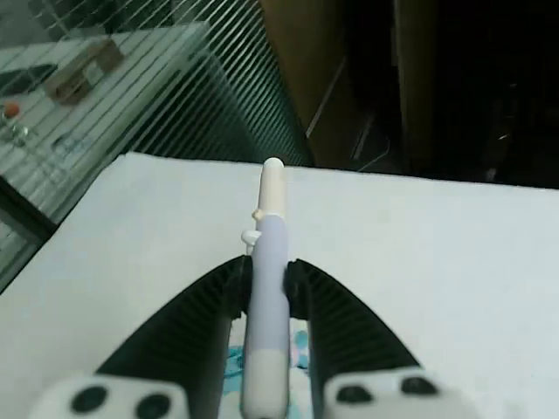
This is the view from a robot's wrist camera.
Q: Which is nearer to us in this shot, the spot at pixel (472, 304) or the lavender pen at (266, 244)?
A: the lavender pen at (266, 244)
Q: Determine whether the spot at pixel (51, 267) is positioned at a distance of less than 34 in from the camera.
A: yes
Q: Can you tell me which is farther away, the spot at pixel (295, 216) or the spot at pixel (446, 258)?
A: the spot at pixel (295, 216)
